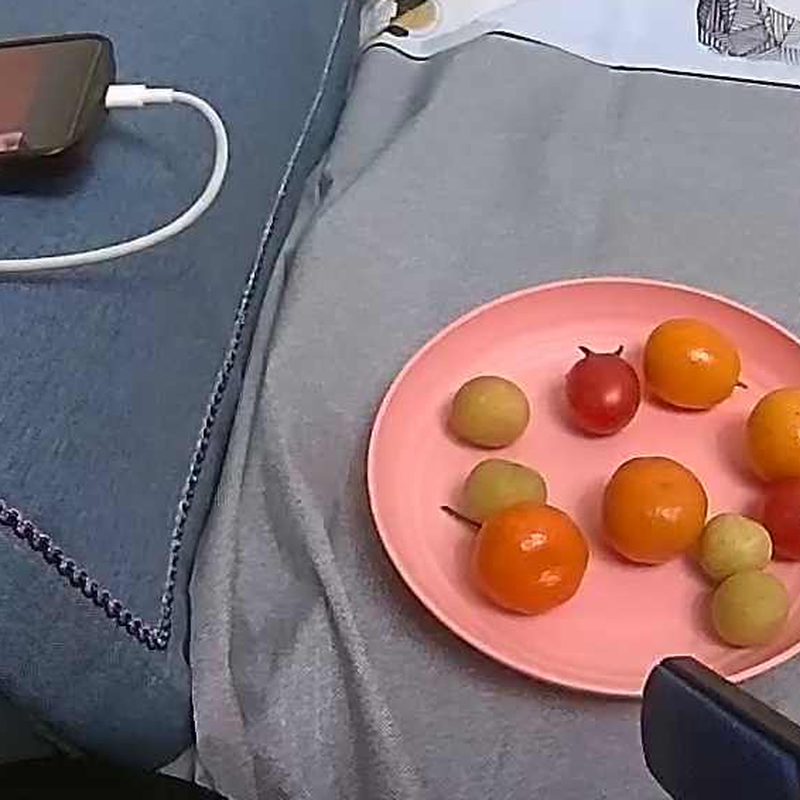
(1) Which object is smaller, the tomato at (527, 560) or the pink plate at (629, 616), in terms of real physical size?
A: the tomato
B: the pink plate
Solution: A
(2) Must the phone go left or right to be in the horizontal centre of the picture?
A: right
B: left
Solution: A
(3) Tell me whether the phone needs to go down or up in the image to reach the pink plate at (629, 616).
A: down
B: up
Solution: A
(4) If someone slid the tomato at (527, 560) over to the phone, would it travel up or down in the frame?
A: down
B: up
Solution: B
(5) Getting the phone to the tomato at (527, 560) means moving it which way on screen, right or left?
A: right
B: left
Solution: A
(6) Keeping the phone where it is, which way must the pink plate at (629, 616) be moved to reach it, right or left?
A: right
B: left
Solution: B
